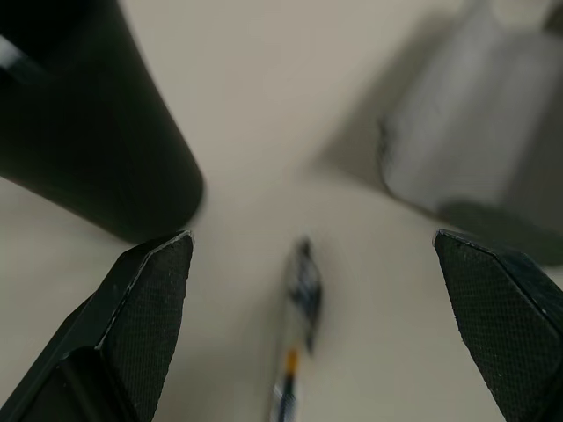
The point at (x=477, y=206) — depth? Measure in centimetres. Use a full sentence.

Seen from the camera, the point at (x=477, y=206) lies at a depth of 15.6 cm.

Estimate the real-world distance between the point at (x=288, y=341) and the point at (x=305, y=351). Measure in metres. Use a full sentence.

The point at (x=288, y=341) and the point at (x=305, y=351) sit about 0.009 m from each other.

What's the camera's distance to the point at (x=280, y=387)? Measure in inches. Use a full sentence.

The point at (x=280, y=387) has a depth from the camera of 5.9 in.

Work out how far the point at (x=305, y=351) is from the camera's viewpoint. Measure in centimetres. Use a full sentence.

The distance from the camera to the point at (x=305, y=351) is 15.6 cm.

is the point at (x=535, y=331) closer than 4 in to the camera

Yes

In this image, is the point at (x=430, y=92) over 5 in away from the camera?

Yes

